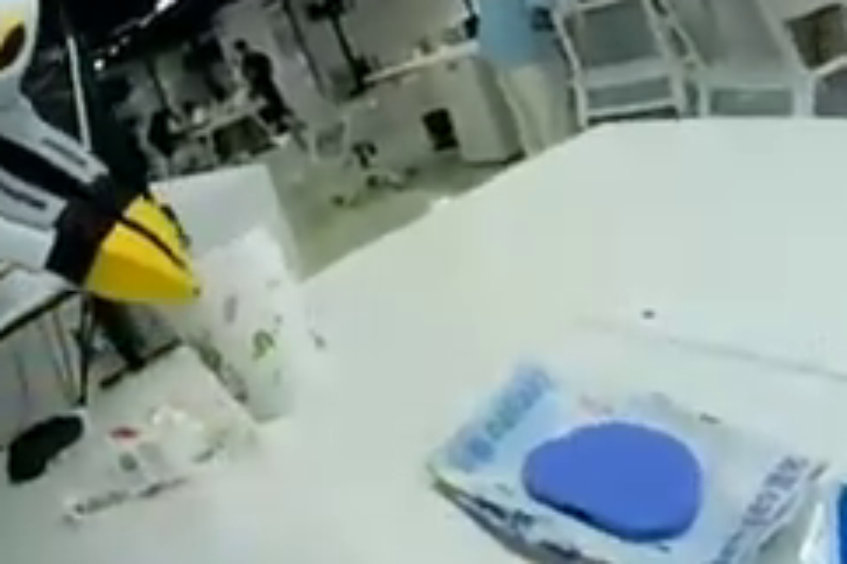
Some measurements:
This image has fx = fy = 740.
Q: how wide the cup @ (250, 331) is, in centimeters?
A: 5.3 cm
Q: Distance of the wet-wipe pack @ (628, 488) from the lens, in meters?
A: 0.357 m
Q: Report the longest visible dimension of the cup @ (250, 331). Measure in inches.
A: 3.2 in
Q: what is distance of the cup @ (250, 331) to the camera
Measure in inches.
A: 12.9 in
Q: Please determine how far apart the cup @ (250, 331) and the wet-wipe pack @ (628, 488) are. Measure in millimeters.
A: 208 mm
